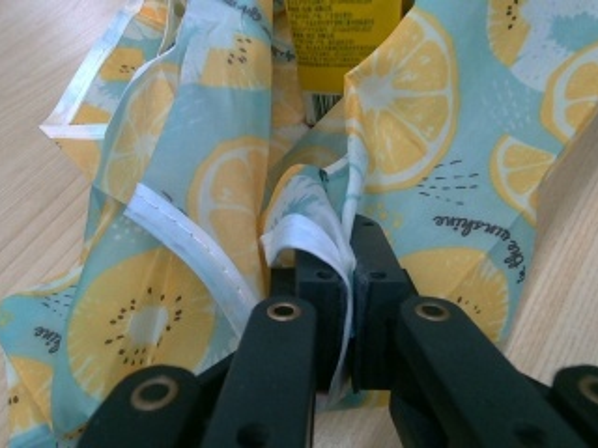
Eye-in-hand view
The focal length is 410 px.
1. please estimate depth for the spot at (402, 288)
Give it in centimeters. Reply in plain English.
The spot at (402, 288) is at a depth of 7.9 centimeters.
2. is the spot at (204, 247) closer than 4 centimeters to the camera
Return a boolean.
false
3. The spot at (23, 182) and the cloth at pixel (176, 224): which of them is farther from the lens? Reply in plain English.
Of the two, the spot at (23, 182) and the cloth at pixel (176, 224), the farther is the spot at (23, 182).
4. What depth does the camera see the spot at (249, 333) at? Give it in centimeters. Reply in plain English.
The spot at (249, 333) is at a depth of 6.7 centimeters.
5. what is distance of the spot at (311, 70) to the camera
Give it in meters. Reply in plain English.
The z-distance from the camera to the spot at (311, 70) is 0.163 meters.
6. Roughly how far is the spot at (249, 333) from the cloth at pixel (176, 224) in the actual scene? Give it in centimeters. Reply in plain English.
The distance of the spot at (249, 333) from the cloth at pixel (176, 224) is about 3.2 centimeters.
